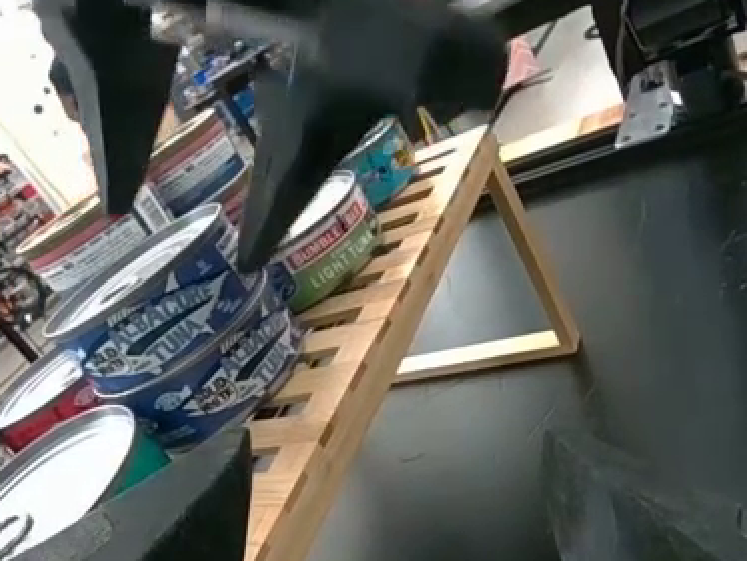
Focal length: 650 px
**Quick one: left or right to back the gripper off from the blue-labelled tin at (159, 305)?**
Right

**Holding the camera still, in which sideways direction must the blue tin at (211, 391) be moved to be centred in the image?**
Right

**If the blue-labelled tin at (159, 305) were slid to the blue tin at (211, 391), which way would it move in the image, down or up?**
Down

